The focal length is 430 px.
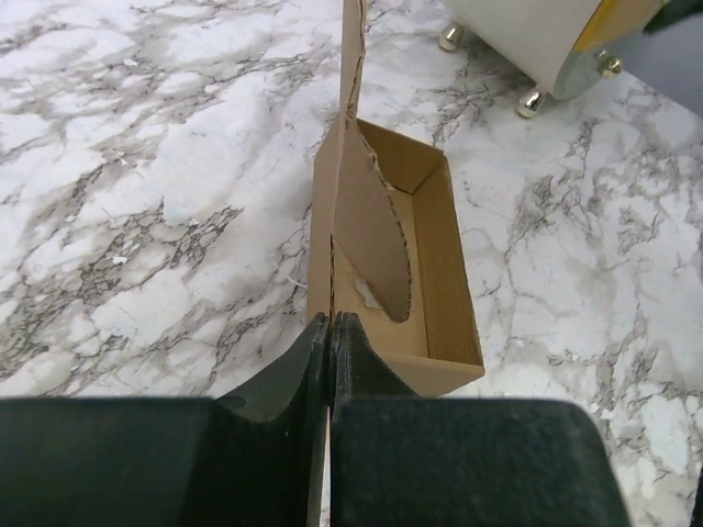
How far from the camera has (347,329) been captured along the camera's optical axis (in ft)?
0.40

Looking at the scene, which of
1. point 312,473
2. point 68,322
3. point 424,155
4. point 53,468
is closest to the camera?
point 53,468

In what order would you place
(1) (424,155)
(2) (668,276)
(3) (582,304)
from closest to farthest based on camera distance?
(1) (424,155)
(3) (582,304)
(2) (668,276)

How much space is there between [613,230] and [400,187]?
22.1 cm

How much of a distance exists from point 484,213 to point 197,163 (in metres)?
0.25

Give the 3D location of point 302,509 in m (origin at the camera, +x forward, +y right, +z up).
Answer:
(0.072, -0.009, -0.040)

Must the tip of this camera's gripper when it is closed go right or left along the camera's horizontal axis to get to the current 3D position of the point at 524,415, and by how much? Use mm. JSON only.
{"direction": "right", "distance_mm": 20}

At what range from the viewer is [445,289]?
29.1 centimetres

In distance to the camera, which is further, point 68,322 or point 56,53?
point 56,53

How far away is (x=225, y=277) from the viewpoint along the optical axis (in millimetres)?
295

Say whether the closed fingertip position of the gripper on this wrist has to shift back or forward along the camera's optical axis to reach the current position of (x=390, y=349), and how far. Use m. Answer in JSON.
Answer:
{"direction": "forward", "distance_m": 0.129}

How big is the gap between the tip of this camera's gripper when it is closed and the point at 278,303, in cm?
15.3

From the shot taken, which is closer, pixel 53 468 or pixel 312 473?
pixel 53 468

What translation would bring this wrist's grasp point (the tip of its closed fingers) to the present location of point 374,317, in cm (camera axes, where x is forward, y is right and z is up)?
(13.5, 1.9, -1.3)

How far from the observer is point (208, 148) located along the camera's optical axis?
0.35 meters

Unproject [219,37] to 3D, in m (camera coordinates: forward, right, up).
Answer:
(0.423, -0.135, 0.229)

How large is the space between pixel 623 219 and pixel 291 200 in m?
0.33

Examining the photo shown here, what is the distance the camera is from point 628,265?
395 mm

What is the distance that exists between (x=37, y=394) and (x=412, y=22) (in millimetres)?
529

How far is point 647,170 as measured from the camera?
1.571 ft

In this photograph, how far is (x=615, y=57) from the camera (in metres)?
0.45

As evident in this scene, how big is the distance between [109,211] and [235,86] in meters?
0.17

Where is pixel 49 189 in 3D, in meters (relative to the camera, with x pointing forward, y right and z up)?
(0.298, -0.214, 0.056)

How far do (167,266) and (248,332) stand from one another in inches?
2.85

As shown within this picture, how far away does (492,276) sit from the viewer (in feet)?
1.15

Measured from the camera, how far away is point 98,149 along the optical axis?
32.4cm

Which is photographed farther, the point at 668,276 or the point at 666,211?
the point at 666,211
